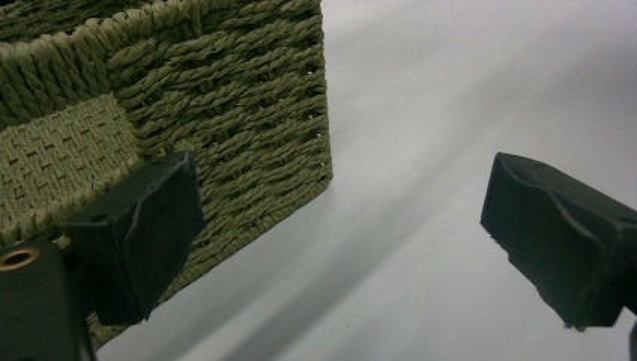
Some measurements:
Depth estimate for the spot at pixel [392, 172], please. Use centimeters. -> Approximately 21 centimeters.
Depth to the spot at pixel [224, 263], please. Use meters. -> Somewhere near 0.17 meters.
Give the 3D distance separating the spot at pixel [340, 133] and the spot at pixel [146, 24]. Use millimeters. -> 166 millimeters
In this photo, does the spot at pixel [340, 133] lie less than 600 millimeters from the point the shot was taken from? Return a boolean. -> True
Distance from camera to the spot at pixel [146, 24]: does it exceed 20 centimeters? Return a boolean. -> False
